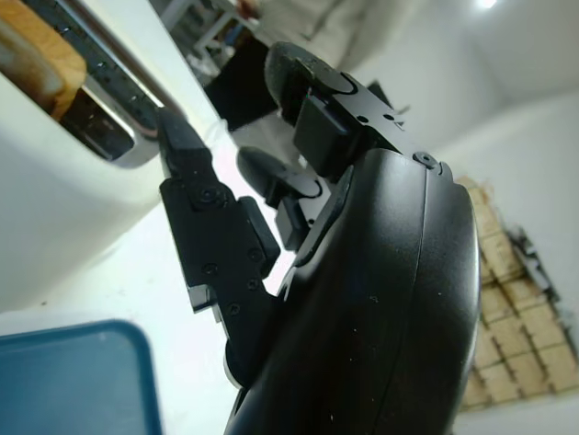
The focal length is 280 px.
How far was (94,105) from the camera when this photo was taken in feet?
0.466

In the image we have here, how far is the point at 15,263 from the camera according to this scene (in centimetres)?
13.9

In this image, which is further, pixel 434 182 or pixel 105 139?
pixel 105 139

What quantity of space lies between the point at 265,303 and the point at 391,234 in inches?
1.38

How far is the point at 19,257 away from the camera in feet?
0.447

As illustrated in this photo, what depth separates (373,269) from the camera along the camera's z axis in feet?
0.198

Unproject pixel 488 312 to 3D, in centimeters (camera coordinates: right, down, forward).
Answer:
(218.9, 104.2, 308.4)

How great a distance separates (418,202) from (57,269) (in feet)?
0.607

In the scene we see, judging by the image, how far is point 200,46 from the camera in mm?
2304

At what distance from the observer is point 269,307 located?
0.070 metres

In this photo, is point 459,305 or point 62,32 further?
point 62,32

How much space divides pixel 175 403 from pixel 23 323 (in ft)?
0.469

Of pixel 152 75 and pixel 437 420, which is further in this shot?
pixel 152 75

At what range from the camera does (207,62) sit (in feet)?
7.451

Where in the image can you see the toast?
(34, 48)

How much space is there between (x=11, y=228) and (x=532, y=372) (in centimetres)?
407.6

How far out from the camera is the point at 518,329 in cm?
292.4

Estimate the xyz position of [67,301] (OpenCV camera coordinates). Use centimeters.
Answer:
(-17.8, 6.7, 21.8)
